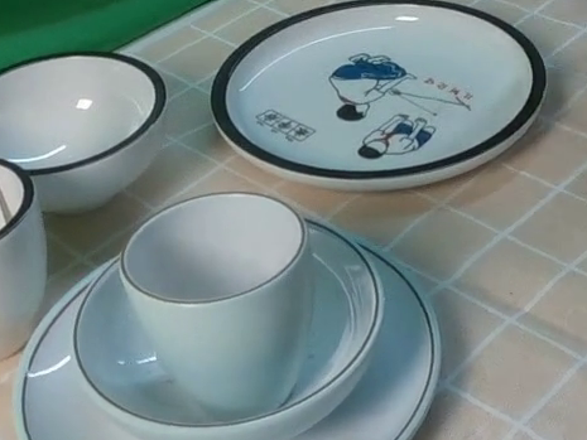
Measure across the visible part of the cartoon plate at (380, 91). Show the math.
Actual size: about 18.7 cm
Edge pixels: (212, 94), (544, 94)
Apparent size = 544 - 212 = 332 px
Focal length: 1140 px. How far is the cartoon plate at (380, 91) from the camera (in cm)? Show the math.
Depth = focal length * actual size / apparent size = 1140 * 18.7 / 332 = 64.2 cm
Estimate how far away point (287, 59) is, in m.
0.694
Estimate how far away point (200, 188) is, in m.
0.614
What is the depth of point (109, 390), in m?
0.442
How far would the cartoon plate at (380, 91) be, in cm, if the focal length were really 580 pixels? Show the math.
Depth = focal length * actual size / apparent size = 580 * 18.7 / 332 = 32.7 cm
